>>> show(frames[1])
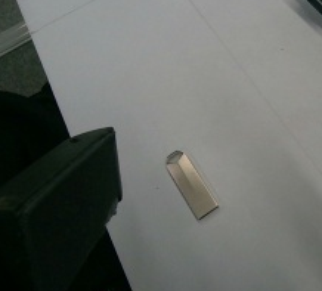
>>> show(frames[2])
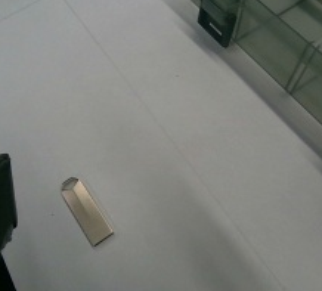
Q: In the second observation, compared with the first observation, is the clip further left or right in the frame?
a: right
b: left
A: b
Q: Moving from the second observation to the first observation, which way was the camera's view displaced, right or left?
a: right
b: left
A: b
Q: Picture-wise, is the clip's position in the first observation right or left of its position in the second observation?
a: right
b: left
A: a
